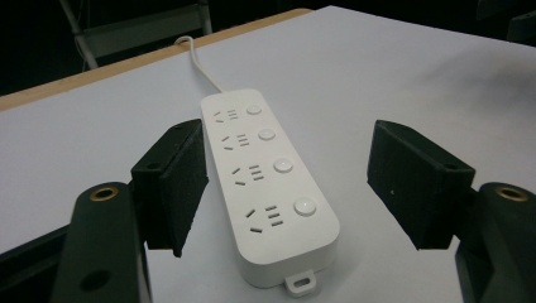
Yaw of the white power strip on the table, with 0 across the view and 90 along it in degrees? 73 deg
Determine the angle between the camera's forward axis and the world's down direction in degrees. 49 deg
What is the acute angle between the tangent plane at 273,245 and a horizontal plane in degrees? 1 deg
